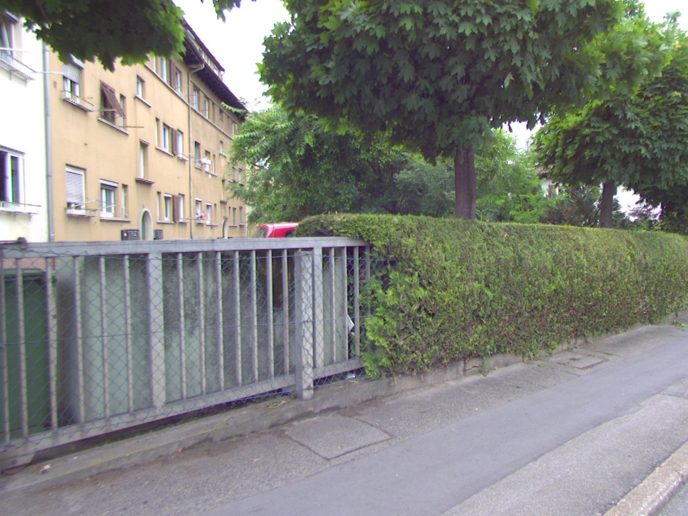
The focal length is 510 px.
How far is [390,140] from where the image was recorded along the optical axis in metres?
5.88

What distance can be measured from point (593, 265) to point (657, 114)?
257cm

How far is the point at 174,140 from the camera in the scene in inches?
926

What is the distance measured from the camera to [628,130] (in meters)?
7.64

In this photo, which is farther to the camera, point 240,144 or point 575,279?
point 240,144

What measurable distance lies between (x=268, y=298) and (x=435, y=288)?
1617mm

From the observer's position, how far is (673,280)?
919cm

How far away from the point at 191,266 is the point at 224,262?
225mm

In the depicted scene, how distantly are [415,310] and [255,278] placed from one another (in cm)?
154

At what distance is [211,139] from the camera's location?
101ft

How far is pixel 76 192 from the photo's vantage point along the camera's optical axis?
14.5 metres

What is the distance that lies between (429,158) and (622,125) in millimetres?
3895

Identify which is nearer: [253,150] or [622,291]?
[622,291]

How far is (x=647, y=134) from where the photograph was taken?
295 inches

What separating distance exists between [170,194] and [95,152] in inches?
303

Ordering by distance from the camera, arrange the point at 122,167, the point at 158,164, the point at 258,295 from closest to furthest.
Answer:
1. the point at 258,295
2. the point at 122,167
3. the point at 158,164

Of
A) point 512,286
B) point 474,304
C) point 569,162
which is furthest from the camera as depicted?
point 569,162

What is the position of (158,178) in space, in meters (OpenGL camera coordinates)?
(-7.70, 3.18, -21.39)

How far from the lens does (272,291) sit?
3862 mm

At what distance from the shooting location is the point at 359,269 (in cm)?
439

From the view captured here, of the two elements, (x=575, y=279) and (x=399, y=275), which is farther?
(x=575, y=279)

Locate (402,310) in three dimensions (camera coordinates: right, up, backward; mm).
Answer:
(511, -439, -4500)

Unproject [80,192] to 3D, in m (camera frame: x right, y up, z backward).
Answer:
(-7.50, 1.79, -14.70)
